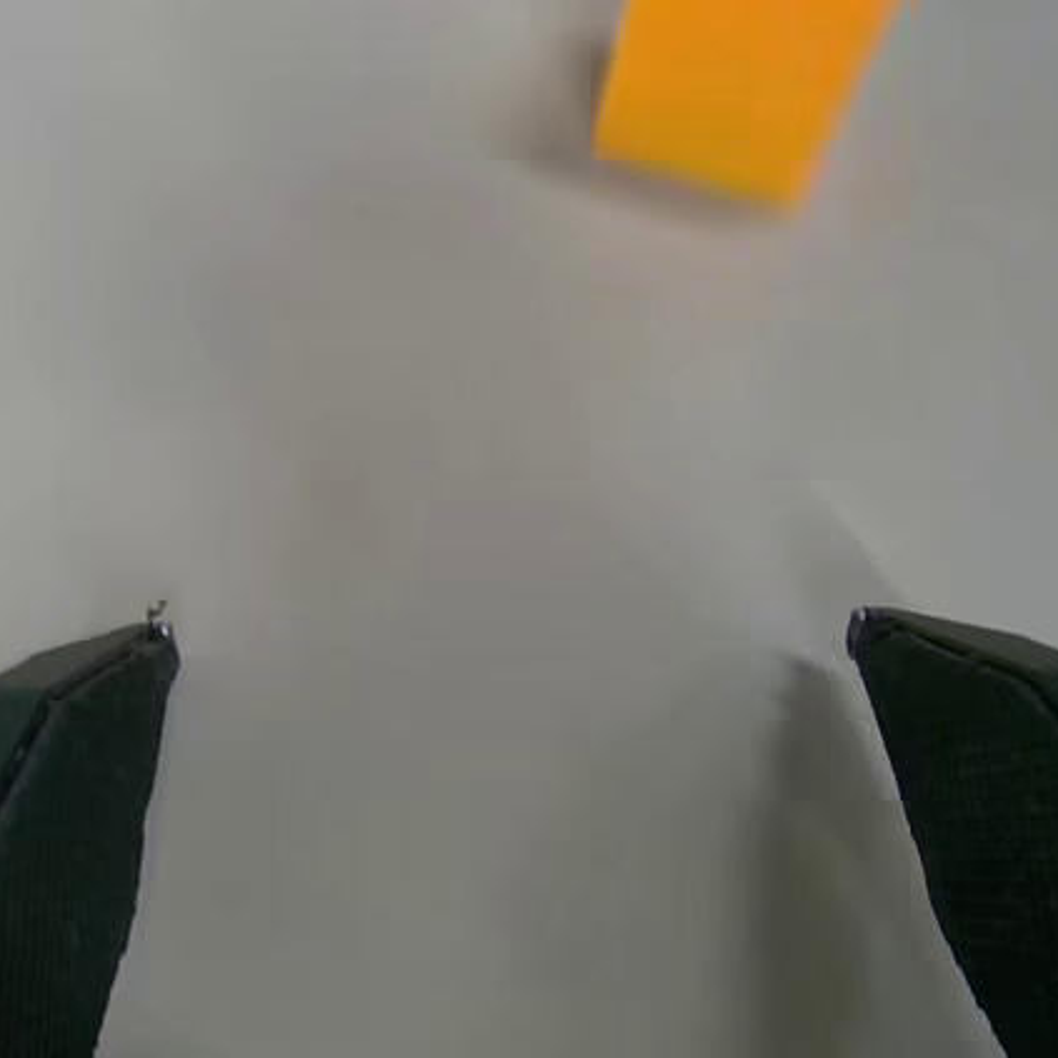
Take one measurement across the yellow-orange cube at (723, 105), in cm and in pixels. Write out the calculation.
Real span ≈ 3.2 cm
Opposite edges: (596, 105), (846, 105)
Span in the image = 846 - 596 = 250 px
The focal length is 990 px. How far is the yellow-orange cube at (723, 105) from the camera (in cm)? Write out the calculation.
Depth = focal length · real span / span in the image = 990 · 3.2 / 250 = 12.7 cm
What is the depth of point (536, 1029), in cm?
8.9
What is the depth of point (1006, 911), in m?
0.07
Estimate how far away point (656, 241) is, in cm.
13.6
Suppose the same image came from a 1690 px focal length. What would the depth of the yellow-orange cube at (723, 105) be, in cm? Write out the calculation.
Depth = focal length · real span / span in the image = 1690 · 3.2 / 250 = 21.6 cm
